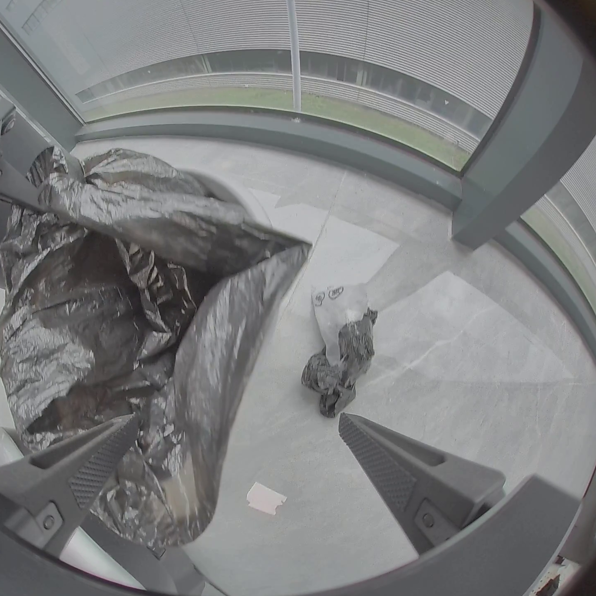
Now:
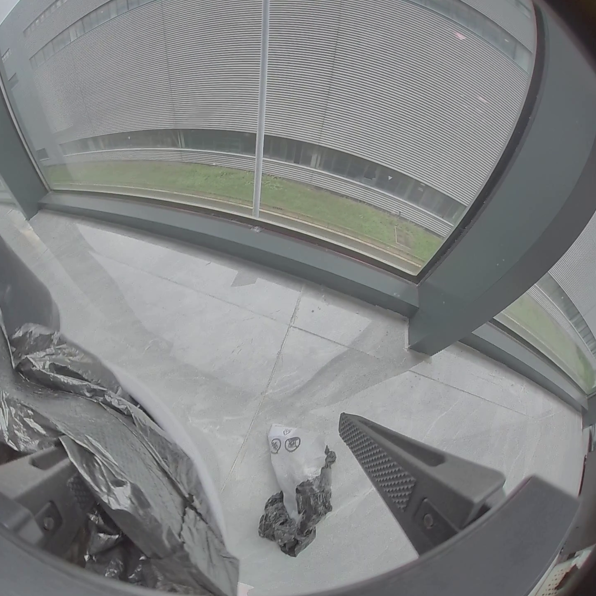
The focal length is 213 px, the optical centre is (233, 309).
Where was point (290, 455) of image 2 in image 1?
[333, 302]
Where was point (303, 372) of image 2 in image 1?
[346, 243]
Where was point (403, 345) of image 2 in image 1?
[447, 235]
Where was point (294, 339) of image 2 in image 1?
[337, 214]
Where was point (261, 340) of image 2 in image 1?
[305, 214]
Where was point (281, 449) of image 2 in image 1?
[325, 300]
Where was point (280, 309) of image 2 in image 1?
[323, 190]
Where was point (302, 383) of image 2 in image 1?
[345, 253]
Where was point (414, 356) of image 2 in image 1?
[457, 247]
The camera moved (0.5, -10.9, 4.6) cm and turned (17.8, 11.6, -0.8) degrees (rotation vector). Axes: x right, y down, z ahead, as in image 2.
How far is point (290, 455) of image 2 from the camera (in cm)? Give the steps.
In image 1: (333, 302)
Lens distortion: too large to triangulate
Estimated depth ~ 23.9 cm
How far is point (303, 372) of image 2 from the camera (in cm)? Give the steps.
In image 1: (346, 243)
Lens distortion: too large to triangulate
Estimated depth ~ 35.6 cm
